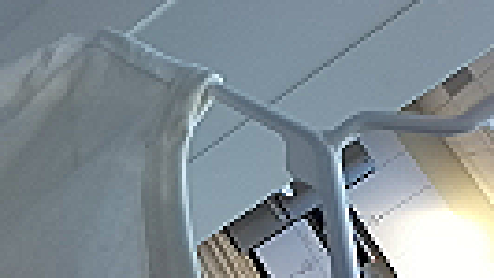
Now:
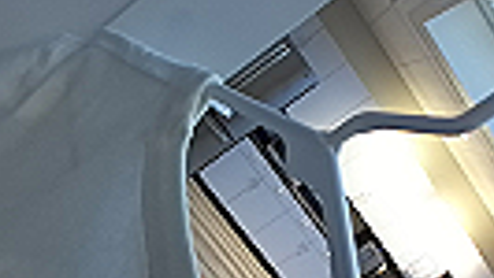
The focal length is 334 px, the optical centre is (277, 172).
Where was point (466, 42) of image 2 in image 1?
out of view
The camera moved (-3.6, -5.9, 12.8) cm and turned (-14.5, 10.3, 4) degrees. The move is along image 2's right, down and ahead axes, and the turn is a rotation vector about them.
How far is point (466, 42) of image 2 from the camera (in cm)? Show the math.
Same point in image 1: out of view, so can't triangulate
Estimated depth ~ 288.7 cm
